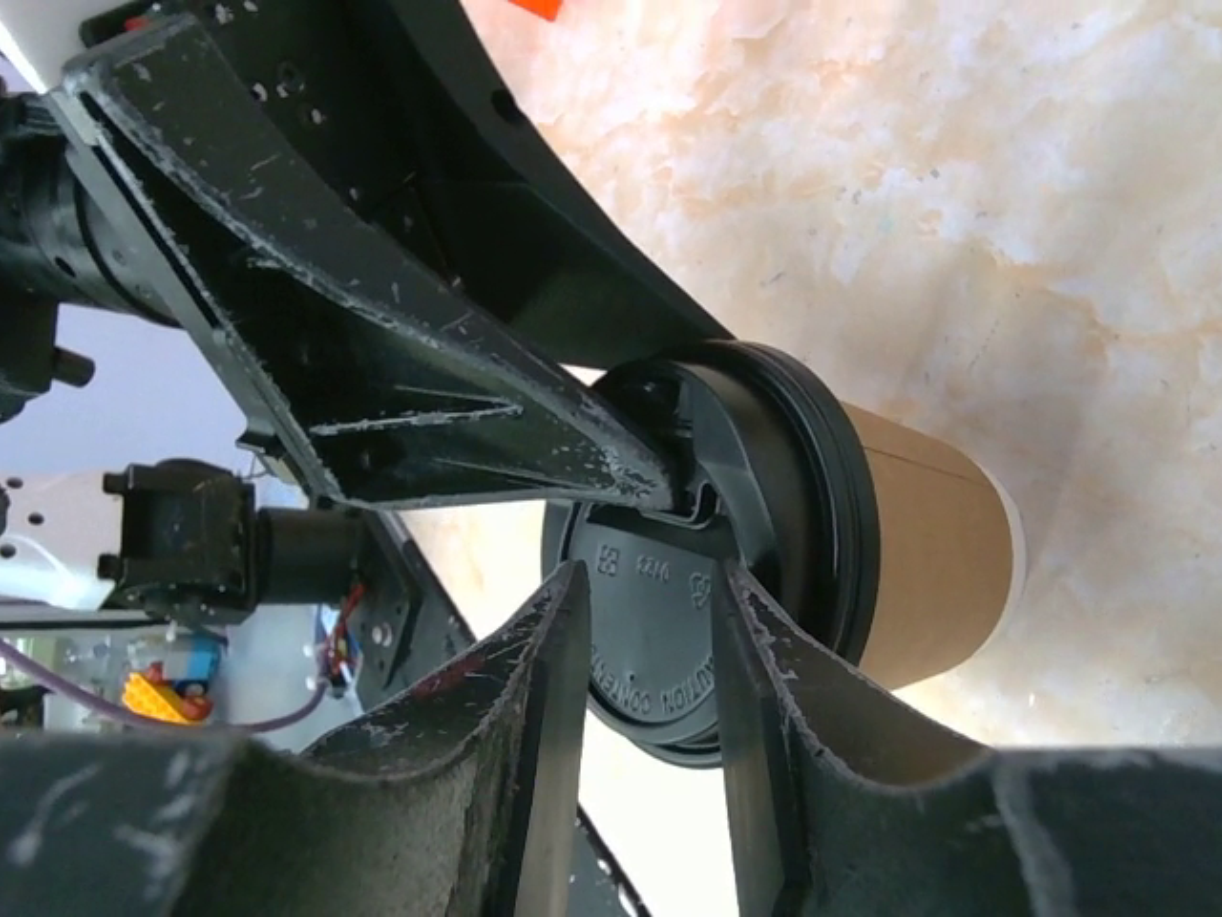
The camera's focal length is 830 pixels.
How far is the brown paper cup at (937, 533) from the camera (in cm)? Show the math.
Physical size ≈ 5.5 cm
Edges: (933, 437), (945, 670)
Apparent size = √((945 - 933)² + (670 - 437)²) = 233 px
Distance from the camera = focal length × physical size / apparent size = 830 × 5.5 / 233 = 19.6 cm
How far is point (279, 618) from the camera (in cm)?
68.2
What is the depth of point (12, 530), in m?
0.40
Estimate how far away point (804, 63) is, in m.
0.29
